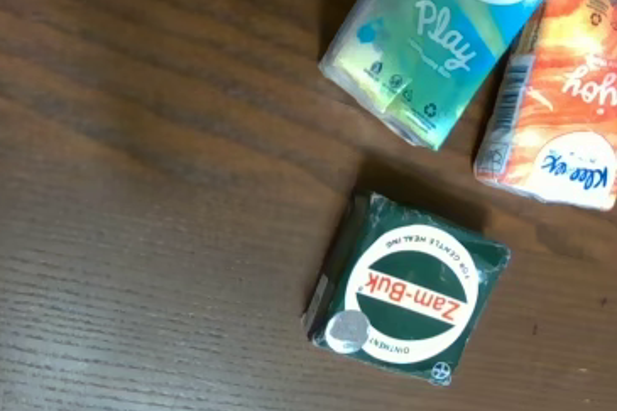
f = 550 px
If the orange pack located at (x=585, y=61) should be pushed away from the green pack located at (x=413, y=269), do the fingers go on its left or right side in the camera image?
left
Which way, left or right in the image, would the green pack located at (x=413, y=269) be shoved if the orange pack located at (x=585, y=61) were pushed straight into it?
left
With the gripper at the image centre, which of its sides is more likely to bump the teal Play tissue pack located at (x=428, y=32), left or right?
right
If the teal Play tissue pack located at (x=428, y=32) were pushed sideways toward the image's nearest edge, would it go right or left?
right
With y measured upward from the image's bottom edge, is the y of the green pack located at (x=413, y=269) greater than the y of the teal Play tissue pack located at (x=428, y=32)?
no
